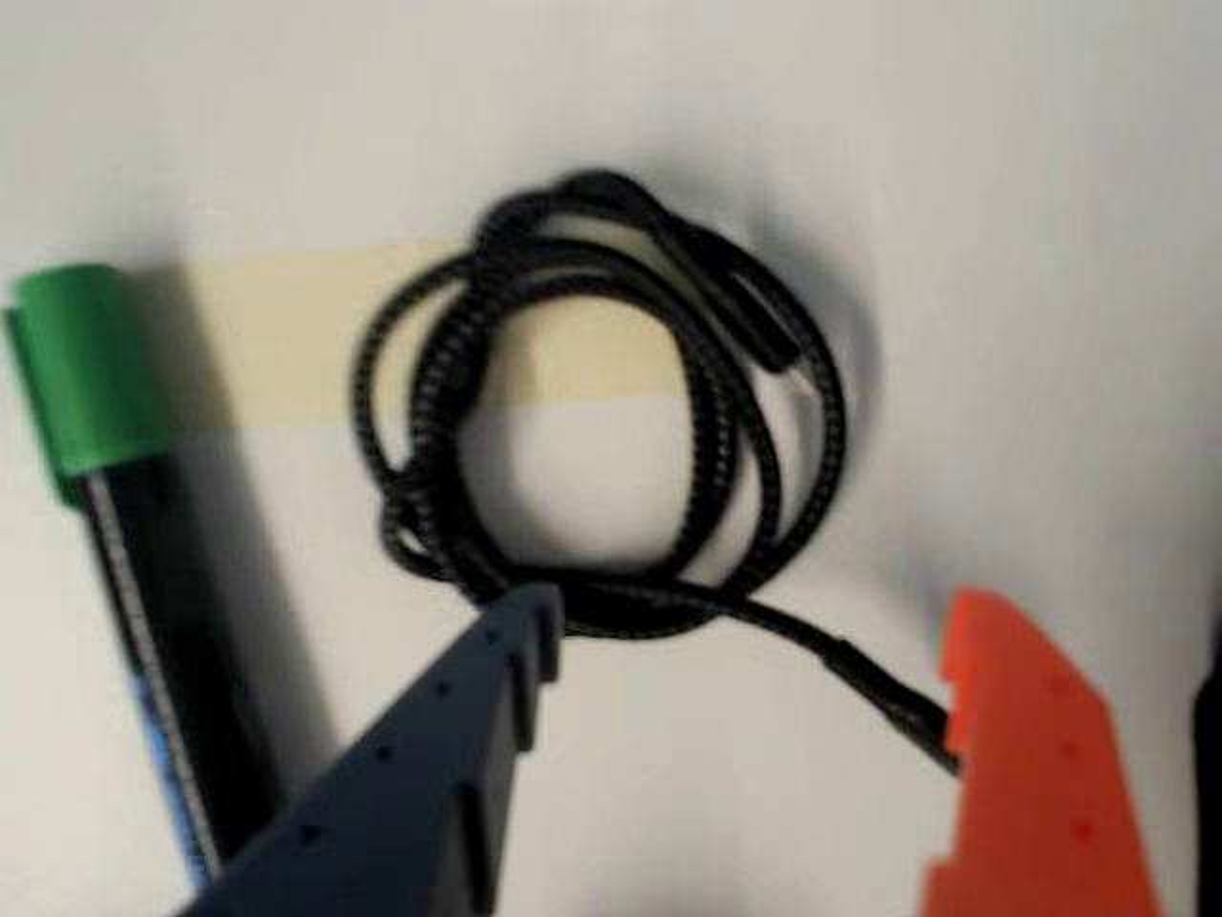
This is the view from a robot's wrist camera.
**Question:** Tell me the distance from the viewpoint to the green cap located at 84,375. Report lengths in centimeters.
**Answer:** Depth: 25.5 cm.

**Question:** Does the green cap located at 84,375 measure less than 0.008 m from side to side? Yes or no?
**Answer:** No.

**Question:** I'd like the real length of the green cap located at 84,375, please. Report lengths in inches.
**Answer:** Best guess, 1.3 in.

